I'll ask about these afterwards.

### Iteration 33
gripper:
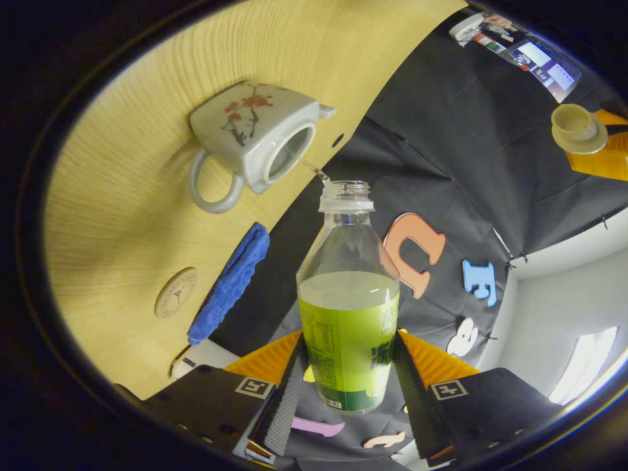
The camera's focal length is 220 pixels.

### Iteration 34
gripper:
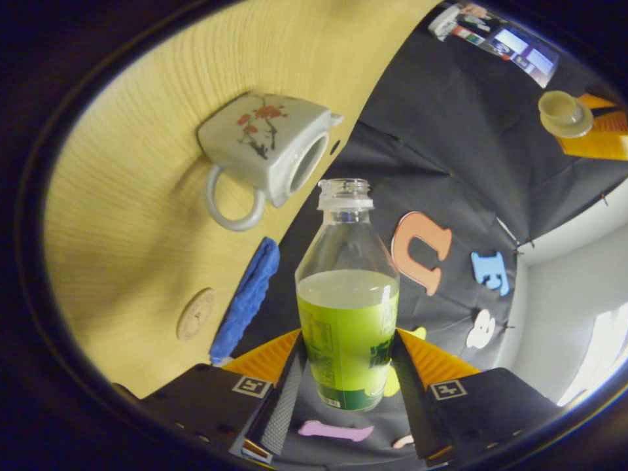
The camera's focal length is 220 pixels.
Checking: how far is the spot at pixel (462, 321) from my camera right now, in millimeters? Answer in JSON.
{"estimate_mm": 734}
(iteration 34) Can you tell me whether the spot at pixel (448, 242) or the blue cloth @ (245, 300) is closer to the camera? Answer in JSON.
{"estimate": "blue cloth @ (245, 300)"}
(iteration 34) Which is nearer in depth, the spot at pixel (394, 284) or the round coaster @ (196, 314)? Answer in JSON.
{"estimate": "spot at pixel (394, 284)"}
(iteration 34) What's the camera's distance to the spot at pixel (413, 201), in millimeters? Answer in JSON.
{"estimate_mm": 832}
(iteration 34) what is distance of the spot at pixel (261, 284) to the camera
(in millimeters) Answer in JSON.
{"estimate_mm": 540}
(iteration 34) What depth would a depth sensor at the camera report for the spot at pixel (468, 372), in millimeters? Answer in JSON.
{"estimate_mm": 58}
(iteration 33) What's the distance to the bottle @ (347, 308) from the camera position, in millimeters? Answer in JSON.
{"estimate_mm": 99}
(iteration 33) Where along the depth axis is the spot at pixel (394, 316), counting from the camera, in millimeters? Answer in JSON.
{"estimate_mm": 107}
